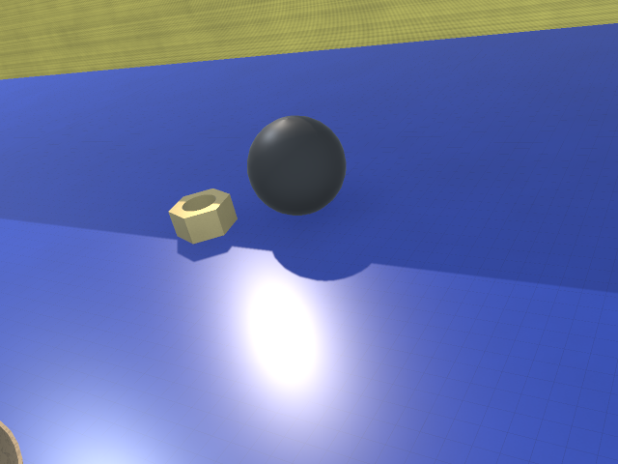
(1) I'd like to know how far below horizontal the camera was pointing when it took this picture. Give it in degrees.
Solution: 28
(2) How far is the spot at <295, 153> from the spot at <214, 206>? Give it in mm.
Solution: 74
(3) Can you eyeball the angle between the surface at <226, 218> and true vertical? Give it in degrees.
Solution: 0
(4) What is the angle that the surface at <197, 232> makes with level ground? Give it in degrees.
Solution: 90
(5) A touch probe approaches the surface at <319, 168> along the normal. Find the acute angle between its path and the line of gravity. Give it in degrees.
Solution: 78
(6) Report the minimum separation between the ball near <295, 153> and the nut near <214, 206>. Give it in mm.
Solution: 20
